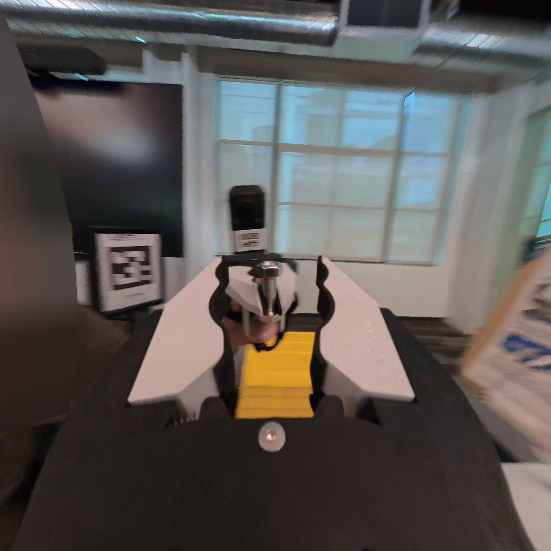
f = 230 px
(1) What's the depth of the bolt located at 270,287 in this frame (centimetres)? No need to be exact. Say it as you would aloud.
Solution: sixteen centimetres
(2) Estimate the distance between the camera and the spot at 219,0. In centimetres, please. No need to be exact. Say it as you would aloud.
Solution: one hundred eighty-three centimetres
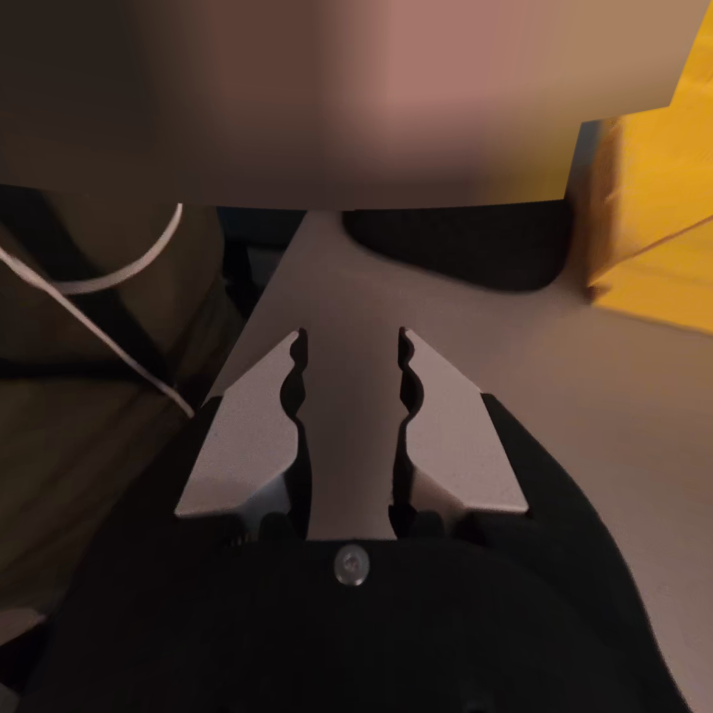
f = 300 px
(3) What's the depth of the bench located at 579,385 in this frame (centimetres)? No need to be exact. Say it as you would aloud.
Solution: twenty centimetres
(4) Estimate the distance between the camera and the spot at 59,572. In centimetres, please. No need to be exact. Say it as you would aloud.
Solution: nineteen centimetres
